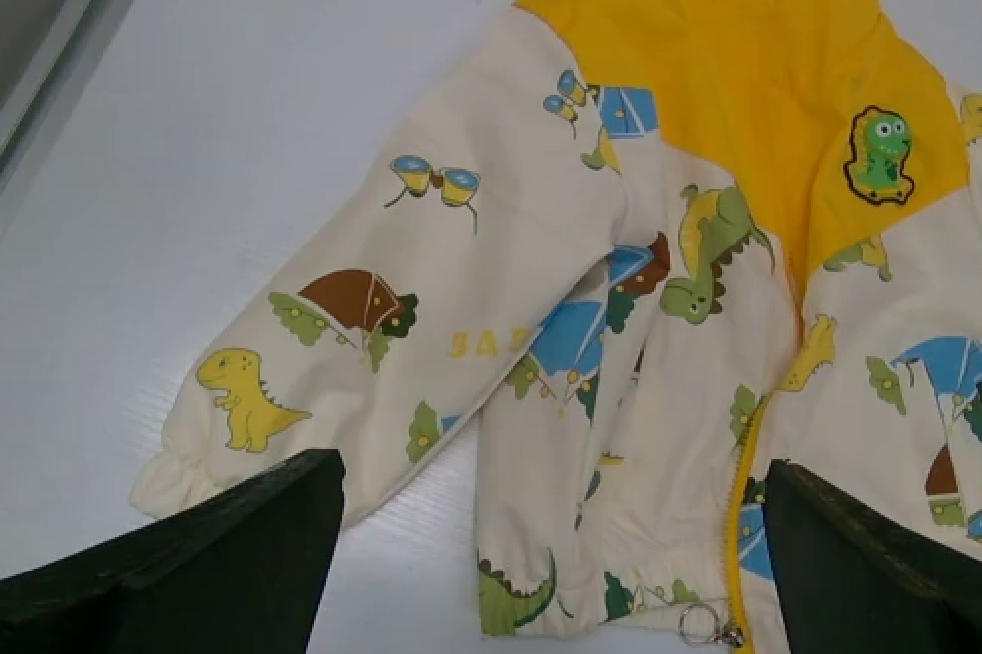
- From the camera's view, which side of the yellow zipper @ (x=746, y=653), right or left, is farther from the gripper?
- right
- Pushed sideways the short way to the frame's border, which border does the jacket @ (x=696, y=235) hit, left or right?
- right
- Pushed sideways the short way to the frame's border, which border does the jacket @ (x=696, y=235) hit, left or right?
- right
- In a Cartesian frame with y pointing up over the image, would subtracting the y of the jacket @ (x=696, y=235) from the y of the yellow zipper @ (x=746, y=653) give a positive or negative number?
- negative
